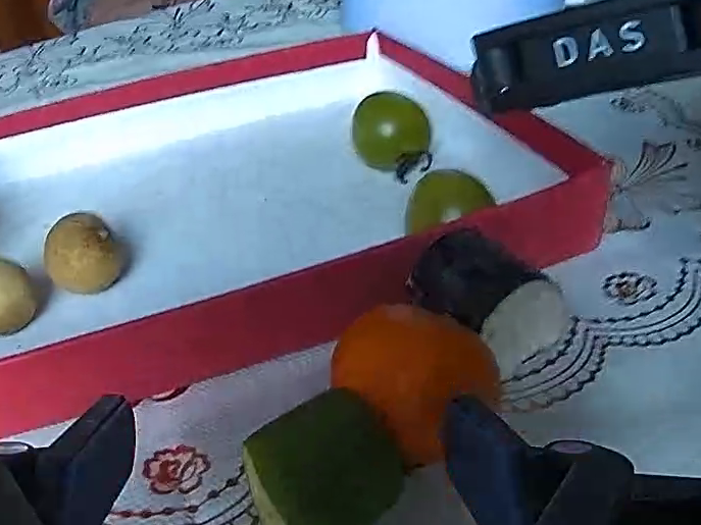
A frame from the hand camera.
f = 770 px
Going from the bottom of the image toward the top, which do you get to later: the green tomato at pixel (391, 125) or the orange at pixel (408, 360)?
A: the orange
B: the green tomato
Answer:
B
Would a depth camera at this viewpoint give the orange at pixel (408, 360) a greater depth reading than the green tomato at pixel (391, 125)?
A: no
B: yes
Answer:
A
